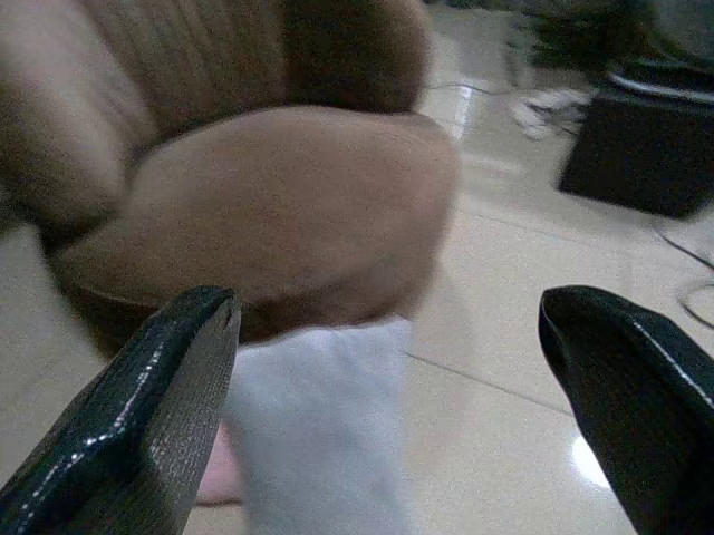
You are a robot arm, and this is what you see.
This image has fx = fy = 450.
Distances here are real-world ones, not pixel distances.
d(point (147,168), point (169,318)):
32.9 inches
d(point (334,108), point (258,288)):
20.4 inches
d(point (80,307), point (698,287)):
51.6 inches
point (334,108) camera depth:
38.4 inches
range to point (258,288):
24.4 inches
